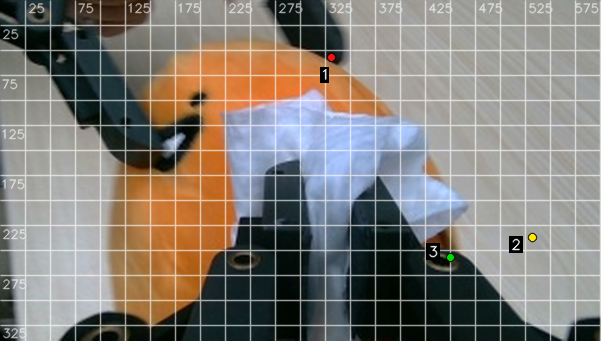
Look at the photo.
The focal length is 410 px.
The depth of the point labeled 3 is 71 millimetres.
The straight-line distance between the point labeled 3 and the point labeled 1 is 106 millimetres.
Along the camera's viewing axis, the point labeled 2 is 230 millimetres out.
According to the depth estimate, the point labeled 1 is 158 millimetres from the camera.
